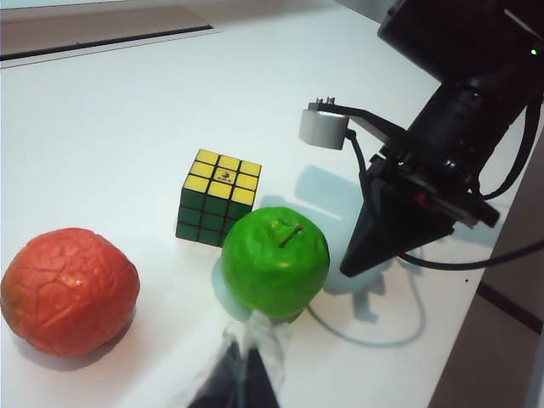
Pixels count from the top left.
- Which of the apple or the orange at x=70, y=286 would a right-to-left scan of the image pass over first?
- The apple.
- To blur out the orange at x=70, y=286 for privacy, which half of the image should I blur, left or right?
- Left.
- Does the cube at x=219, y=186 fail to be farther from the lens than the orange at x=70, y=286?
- No.
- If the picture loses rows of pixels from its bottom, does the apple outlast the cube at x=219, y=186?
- No.
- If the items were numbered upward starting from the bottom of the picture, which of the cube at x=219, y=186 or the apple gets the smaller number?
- The apple.
